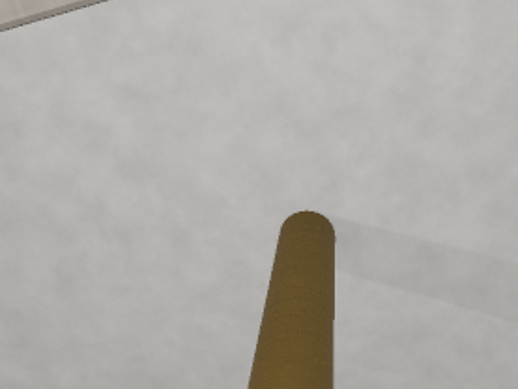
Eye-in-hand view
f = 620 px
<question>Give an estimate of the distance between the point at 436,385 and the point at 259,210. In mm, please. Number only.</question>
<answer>456</answer>
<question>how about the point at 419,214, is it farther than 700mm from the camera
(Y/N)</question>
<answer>Y.</answer>
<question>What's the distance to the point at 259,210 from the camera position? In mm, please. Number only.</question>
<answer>982</answer>
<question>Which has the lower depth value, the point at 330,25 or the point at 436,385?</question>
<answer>point at 330,25</answer>
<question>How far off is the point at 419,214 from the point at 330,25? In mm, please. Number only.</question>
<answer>321</answer>
